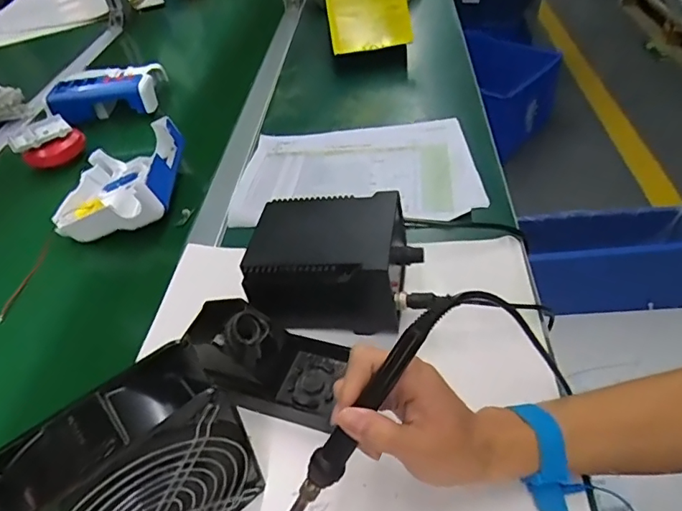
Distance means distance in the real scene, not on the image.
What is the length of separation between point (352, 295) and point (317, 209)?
0.101 m

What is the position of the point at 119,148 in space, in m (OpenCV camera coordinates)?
(-0.402, -0.195, 0.929)

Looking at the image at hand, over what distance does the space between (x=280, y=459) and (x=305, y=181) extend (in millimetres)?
375

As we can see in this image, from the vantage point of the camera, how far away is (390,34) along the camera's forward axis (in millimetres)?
916

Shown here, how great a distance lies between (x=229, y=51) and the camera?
1.744 metres

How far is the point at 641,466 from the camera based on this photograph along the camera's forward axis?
1.232 feet

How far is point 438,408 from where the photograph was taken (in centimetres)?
33.1

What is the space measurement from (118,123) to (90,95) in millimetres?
63

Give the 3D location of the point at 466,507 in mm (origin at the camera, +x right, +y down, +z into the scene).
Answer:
(91, 181, 380)

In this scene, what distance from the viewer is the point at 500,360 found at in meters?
0.493

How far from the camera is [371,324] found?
489 mm

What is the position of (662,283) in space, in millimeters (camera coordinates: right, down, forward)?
(487, 41, 789)

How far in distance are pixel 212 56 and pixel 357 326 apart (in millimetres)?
1558

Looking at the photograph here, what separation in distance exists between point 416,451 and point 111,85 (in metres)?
0.776

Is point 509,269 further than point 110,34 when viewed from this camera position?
No

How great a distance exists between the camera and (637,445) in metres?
0.368

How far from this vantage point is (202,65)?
1815 millimetres

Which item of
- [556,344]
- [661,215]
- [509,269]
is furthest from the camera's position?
[661,215]

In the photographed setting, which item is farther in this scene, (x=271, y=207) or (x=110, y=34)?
(x=110, y=34)

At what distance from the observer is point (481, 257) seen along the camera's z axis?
56.9 cm

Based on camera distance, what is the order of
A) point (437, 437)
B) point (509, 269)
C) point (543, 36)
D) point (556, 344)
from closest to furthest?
point (437, 437), point (509, 269), point (556, 344), point (543, 36)

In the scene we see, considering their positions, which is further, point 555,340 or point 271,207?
point 555,340

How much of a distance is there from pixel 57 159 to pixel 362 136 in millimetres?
465
